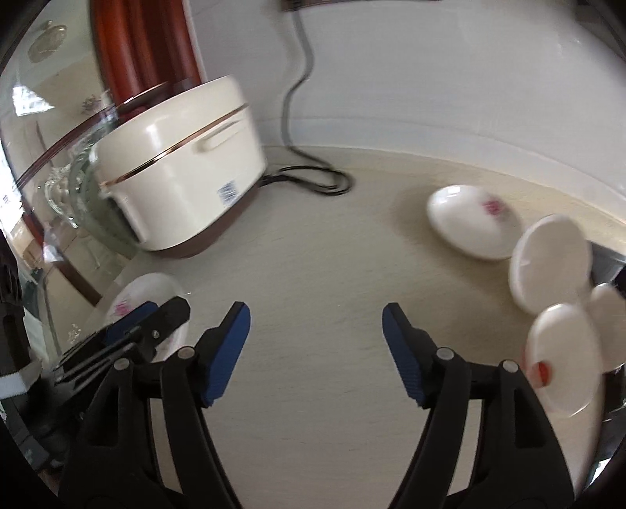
how far behind point x=355, y=429, depth-wise, is point x=354, y=307? Answer: 8 centimeters
how far behind point x=498, y=352, depth-wise, is point x=384, y=217? Answer: 15 centimeters
how far behind point x=392, y=413, depth-wise, is point x=437, y=335? Answer: 4 centimeters
